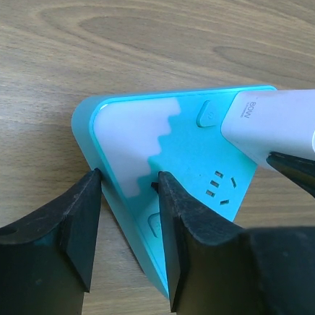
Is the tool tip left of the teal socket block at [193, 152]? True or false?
true
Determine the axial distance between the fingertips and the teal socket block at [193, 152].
1.4 cm
